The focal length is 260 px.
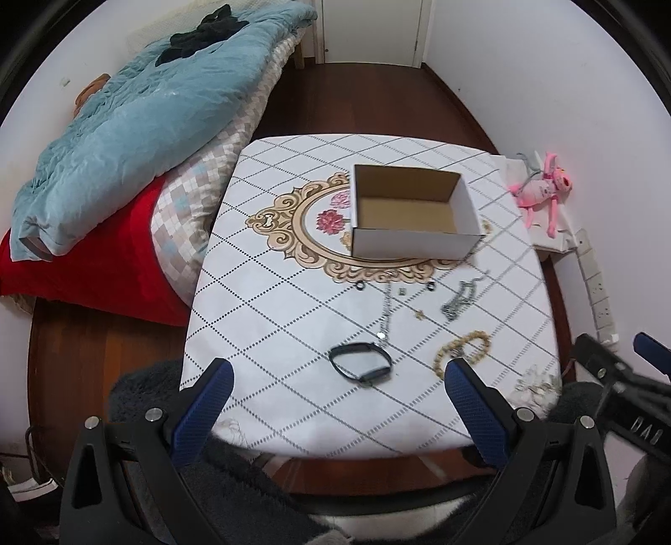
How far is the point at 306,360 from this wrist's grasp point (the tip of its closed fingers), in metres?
0.192

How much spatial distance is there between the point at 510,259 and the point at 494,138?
1.128m

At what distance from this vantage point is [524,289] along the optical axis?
0.344 meters

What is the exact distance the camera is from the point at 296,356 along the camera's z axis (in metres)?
0.312

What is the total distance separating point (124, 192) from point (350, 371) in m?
0.469

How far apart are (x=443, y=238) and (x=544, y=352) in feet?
0.841

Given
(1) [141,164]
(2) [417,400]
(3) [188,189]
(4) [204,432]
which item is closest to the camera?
(4) [204,432]

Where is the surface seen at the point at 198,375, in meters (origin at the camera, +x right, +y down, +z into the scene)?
(-0.188, 0.122, 0.297)

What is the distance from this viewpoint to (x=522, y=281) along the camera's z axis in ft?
1.146

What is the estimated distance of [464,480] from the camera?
0.288m

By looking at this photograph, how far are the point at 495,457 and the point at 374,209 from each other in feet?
1.253

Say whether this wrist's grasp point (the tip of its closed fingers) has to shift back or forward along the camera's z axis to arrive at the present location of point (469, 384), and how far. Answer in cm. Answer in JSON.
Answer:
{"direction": "back", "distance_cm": 4.5}

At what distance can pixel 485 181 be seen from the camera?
43.4cm

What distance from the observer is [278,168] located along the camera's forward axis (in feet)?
1.445

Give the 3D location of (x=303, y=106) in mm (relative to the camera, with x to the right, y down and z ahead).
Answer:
(-205, -1097, 1294)

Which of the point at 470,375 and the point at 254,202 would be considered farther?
the point at 254,202

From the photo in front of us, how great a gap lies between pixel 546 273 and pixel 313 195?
38.74 inches

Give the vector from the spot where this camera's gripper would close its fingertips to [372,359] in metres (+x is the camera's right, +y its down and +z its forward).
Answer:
(0.044, 0.057, 0.180)

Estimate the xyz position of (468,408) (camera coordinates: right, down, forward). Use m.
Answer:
(0.052, 0.049, 0.084)

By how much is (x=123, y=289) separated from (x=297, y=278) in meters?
0.442

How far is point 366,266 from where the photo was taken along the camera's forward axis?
14.18 inches

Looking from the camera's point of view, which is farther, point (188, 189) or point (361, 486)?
point (361, 486)

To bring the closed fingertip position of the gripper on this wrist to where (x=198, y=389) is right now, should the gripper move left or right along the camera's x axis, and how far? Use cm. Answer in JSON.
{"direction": "left", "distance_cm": 5.1}

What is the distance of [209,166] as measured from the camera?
1.436ft

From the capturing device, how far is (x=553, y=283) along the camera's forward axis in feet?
2.484

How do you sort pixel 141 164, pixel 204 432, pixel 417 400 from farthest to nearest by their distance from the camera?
pixel 141 164 → pixel 417 400 → pixel 204 432

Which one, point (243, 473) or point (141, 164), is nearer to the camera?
point (243, 473)
